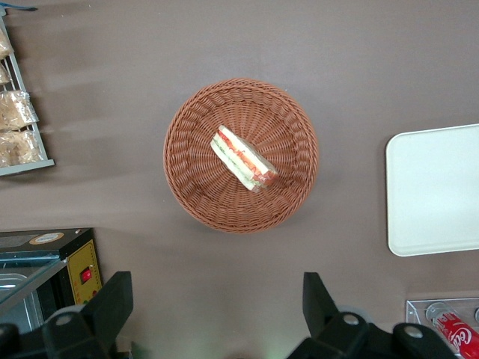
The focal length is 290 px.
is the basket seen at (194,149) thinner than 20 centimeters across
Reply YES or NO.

NO

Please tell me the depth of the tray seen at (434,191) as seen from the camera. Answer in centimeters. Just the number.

59.8

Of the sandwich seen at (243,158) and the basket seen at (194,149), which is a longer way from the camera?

basket

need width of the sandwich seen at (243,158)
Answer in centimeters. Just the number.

5.5

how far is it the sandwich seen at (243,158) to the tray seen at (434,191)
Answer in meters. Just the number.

0.413

